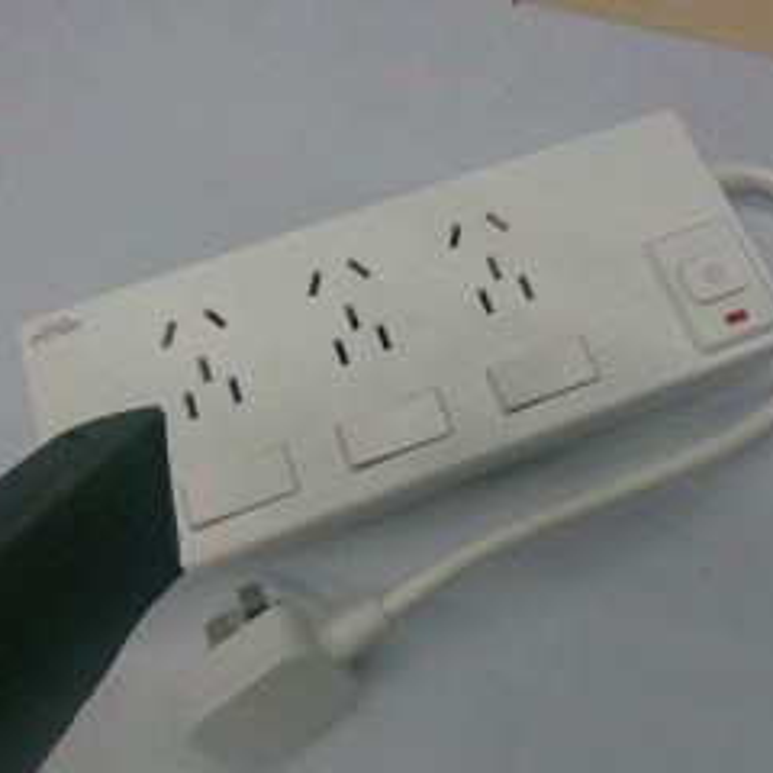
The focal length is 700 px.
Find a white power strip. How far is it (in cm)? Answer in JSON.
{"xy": [365, 359], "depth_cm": 19.7}
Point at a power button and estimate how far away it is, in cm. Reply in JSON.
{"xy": [710, 275], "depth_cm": 20.2}
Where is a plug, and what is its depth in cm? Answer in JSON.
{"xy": [268, 684], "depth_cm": 16.1}
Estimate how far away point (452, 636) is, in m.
0.197
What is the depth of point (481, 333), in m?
0.199
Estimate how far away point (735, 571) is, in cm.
20.2
